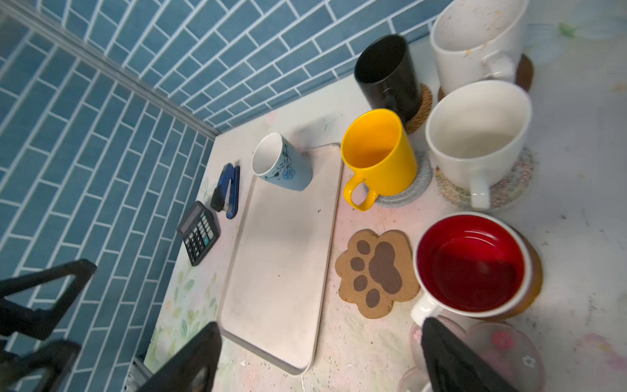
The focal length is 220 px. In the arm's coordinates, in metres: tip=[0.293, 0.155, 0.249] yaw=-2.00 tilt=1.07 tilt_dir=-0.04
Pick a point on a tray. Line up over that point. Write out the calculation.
Tray: pixel (282, 254)
Spot straight below the gripper: (430, 327)
Offset right in the image ≈ -0.248 m
Offset up in the image ≈ 0.123 m
Image right, in the arm's axes = (cos(yaw), sin(yaw)) = (cos(-2.00), sin(-2.00)) = (-0.416, -0.909)
Image up, in the arm's axes = (-sin(yaw), cos(yaw)) = (0.909, -0.416)
Move = offset right × image right + offset up × image up = -0.248 × (-0.416, -0.909) + 0.123 × (0.909, -0.416) = (0.215, 0.174) m
Target = tip + move = (0.293, 0.155) + (0.215, 0.174) = (0.508, 0.329) m
Length of the move = √(0.215² + 0.174²) = 0.277 m
Lined up before the move (within 0.02 m)? 0.277 ≥ 0.02, so no
